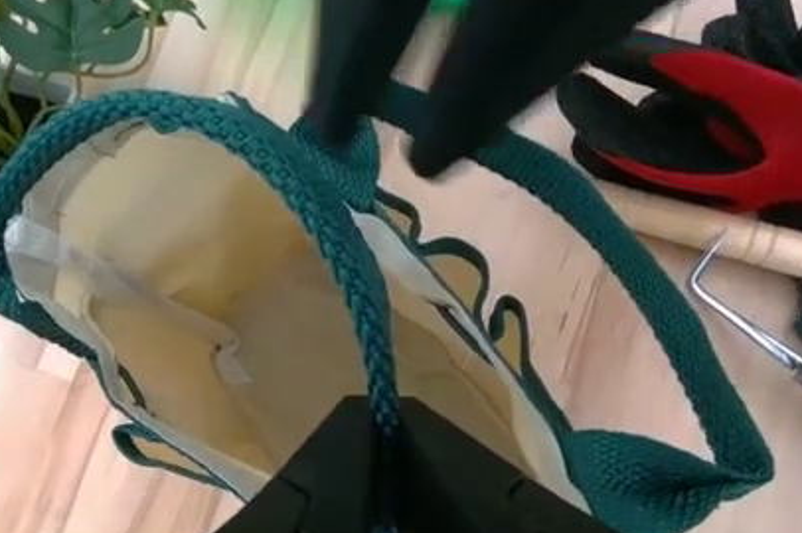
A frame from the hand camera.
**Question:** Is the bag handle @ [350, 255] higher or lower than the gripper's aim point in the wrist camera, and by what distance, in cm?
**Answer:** 3.2 centimeters up

